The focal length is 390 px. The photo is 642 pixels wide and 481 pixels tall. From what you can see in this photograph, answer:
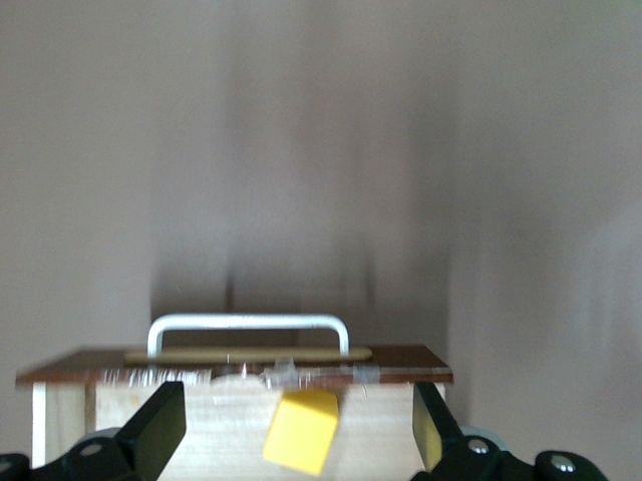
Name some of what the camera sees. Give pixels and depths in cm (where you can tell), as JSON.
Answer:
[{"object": "handle", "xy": [249, 324]}, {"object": "block", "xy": [301, 432], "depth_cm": 31.2}]

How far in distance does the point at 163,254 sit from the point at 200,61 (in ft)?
0.751

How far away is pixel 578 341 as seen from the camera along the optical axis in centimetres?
47.7

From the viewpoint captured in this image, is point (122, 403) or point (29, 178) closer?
point (122, 403)

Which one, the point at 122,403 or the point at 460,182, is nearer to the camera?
the point at 122,403

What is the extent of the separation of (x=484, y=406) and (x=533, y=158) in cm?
30.9

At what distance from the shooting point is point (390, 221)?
46.4cm

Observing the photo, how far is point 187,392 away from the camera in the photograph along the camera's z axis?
1.155ft

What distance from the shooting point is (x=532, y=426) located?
0.481 meters

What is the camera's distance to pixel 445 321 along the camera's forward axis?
472 mm

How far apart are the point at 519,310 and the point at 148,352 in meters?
0.414

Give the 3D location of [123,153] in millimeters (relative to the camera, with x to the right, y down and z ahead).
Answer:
(-234, -107, 452)

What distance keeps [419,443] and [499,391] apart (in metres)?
0.400

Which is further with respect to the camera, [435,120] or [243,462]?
[435,120]

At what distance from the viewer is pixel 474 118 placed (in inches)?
18.11

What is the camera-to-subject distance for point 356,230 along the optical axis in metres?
0.464

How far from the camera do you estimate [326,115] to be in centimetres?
45.6

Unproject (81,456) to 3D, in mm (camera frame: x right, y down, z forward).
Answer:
(-64, 56, 101)
